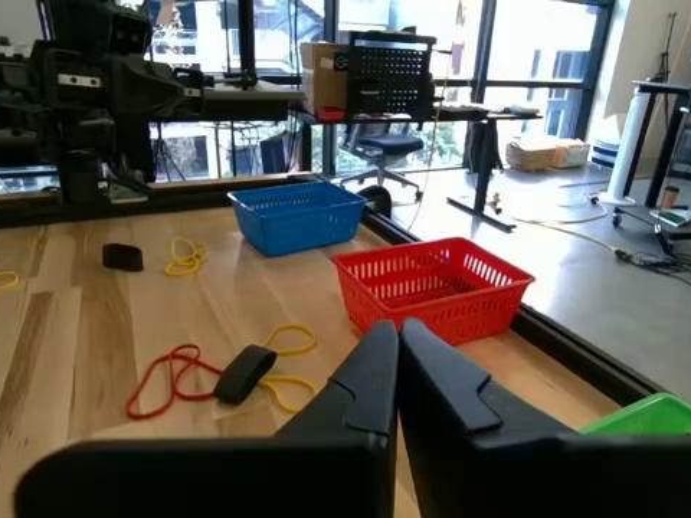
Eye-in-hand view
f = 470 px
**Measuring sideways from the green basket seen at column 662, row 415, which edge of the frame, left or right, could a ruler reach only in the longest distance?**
left

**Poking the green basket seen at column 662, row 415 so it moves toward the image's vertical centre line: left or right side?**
right

